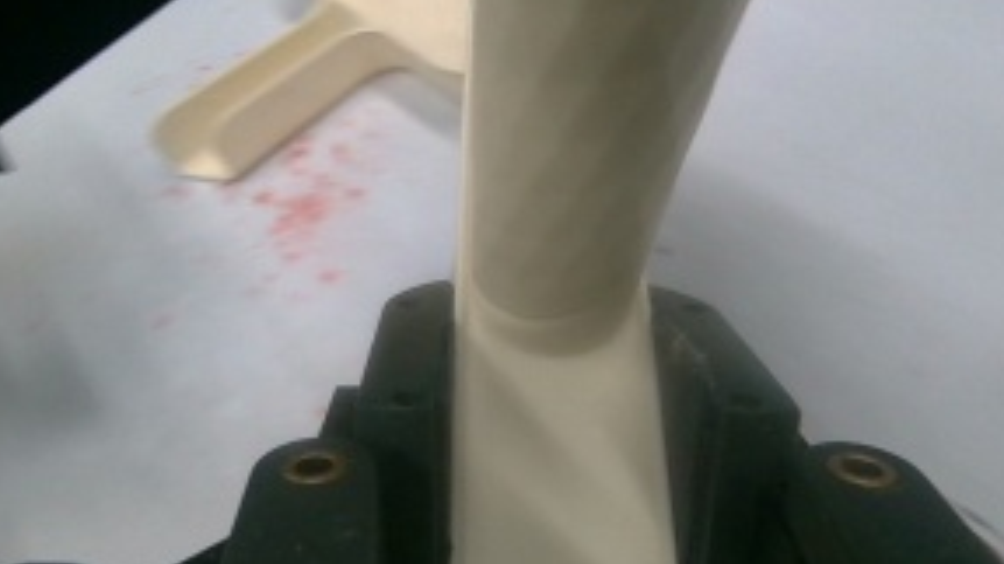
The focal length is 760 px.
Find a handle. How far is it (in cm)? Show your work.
Location: (218, 134)
Endpoints: (175, 163), (368, 30)
Span in pixels = √((368 - 175)² + (163 - 30)²) = 234 px
Real span ≈ 8.3 cm
Depth = focal length × real span / span in pixels = 760 × 8.3 / 234 = 27.0 cm
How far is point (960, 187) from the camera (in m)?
0.178
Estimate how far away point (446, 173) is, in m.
0.235
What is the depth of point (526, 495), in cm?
8.7
